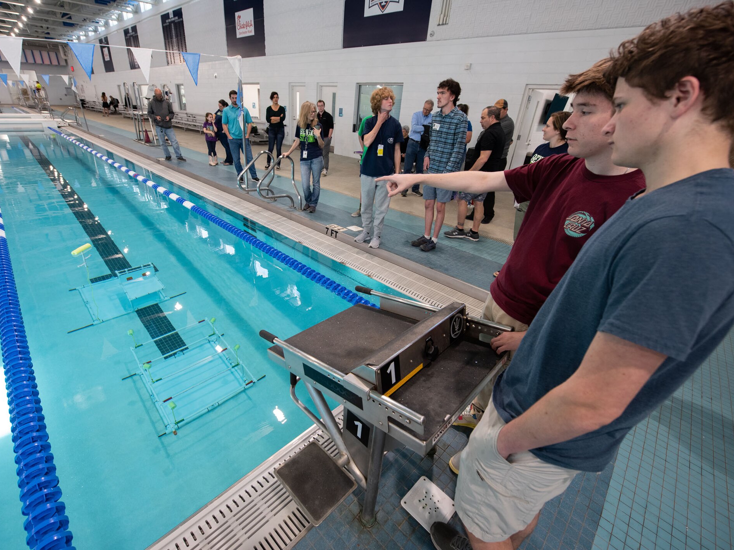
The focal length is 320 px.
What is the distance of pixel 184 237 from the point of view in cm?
443

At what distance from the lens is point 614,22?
206 inches

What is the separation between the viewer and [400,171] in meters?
4.22

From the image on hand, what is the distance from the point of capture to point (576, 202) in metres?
1.14

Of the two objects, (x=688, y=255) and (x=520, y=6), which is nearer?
(x=688, y=255)

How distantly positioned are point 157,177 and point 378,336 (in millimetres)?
7494

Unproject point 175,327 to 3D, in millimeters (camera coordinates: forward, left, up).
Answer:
(2770, 1636, -451)

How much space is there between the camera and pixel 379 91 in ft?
11.0

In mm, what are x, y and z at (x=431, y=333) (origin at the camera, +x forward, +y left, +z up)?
(1103, -222, -200)

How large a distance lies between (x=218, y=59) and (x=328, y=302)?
1515cm

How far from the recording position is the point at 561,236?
1.18 m

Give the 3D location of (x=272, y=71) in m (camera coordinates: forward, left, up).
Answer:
(11.70, 3.40, 7.37)

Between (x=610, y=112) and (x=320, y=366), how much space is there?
49.2 inches

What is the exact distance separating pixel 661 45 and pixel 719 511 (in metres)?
2.20

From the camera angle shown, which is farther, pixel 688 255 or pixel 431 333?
pixel 431 333

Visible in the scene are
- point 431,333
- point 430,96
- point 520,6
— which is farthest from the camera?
point 430,96

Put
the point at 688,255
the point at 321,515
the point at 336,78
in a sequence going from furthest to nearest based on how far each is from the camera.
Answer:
the point at 336,78 → the point at 321,515 → the point at 688,255

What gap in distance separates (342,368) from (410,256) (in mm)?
2824

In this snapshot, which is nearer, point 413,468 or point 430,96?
point 413,468

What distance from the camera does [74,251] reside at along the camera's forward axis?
8.74ft

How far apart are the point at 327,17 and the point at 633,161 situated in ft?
38.1

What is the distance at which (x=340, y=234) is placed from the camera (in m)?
4.20

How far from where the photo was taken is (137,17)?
61.7 feet
